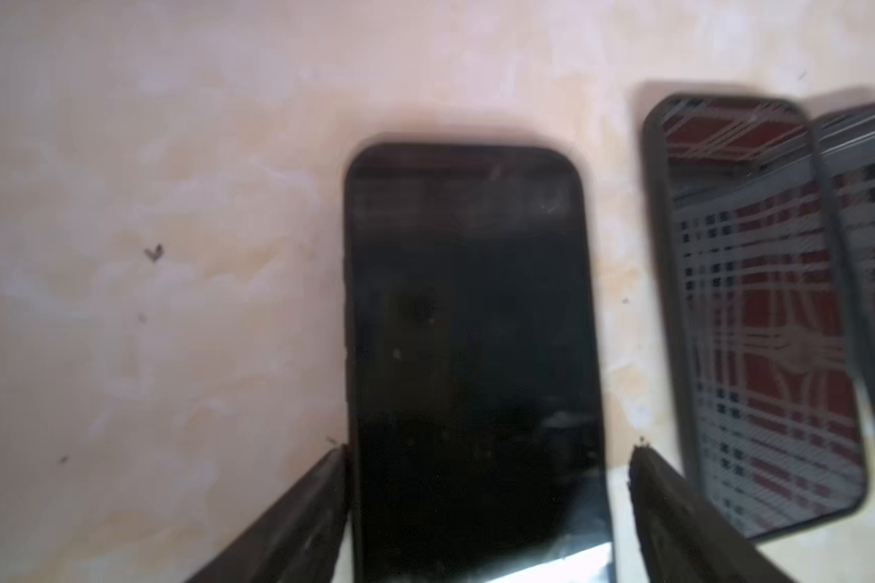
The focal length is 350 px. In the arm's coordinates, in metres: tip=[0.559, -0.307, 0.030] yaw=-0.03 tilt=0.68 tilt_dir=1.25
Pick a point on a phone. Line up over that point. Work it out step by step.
Phone: pixel (475, 370)
Spot straight below the gripper: (482, 463)
Error right in the image ≈ -0.002 m
Error up in the image ≈ 0.025 m
Image right, in the arm's axes = (cos(yaw), sin(yaw)) = (cos(-0.03), sin(-0.03)) = (1.000, -0.030)
Image up, in the arm's axes = (-sin(yaw), cos(yaw)) = (0.030, 1.000)
Move = error right × image right + error up × image up = -0.002 × (1.000, -0.030) + 0.025 × (0.030, 1.000) = (-0.001, 0.025) m
Goal = tip + move = (0.559, -0.307) + (-0.001, 0.025) = (0.558, -0.282) m
Length of the move = √((-0.001)² + 0.025²) = 0.025 m
Lined up to begin with (within 0.02 m)? 0.025 ≥ 0.02, so no
